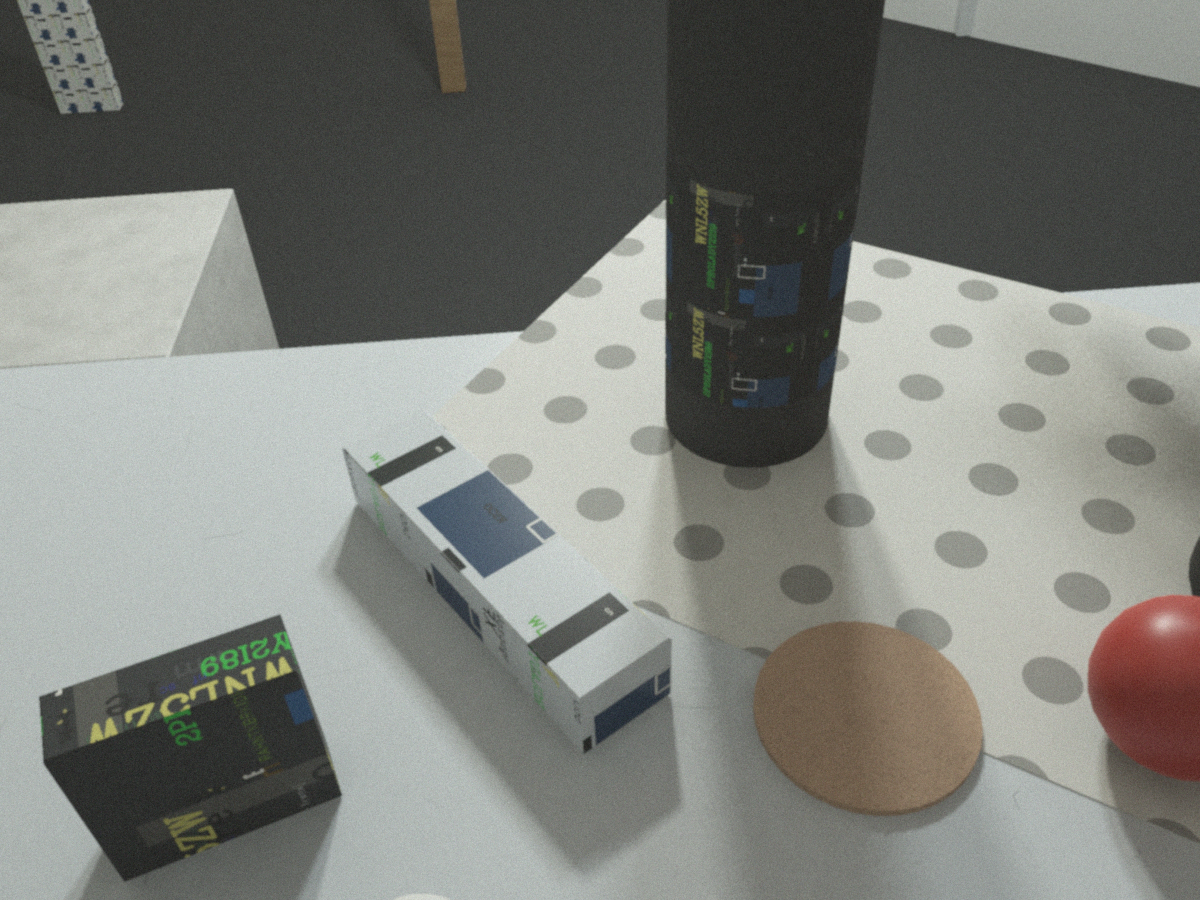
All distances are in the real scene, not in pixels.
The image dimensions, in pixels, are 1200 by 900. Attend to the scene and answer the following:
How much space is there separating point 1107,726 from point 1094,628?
0.239 feet

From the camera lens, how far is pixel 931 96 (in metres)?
2.967

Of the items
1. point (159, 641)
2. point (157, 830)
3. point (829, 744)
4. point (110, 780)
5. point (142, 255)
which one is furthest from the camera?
point (142, 255)

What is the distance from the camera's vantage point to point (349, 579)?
505 mm

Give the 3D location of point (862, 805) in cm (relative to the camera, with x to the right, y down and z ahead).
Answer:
(9.9, 13.4, 40.4)

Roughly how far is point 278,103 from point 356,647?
2.949 metres

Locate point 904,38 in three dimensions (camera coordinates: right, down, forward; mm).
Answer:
(930, -1257, 3283)

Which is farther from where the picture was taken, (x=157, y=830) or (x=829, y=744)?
(x=829, y=744)

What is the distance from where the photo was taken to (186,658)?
37.3 cm

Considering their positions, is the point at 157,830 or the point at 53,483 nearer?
the point at 157,830

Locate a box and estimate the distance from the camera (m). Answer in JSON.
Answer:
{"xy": [512, 579], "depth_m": 0.451}

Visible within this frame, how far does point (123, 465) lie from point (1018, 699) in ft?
1.493

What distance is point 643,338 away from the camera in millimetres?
640

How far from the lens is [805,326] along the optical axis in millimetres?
499

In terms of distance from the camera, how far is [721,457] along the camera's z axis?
0.552 m

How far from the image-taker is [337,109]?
3.047 metres

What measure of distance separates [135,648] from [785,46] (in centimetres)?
37.5

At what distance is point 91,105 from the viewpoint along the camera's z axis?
3.077 metres
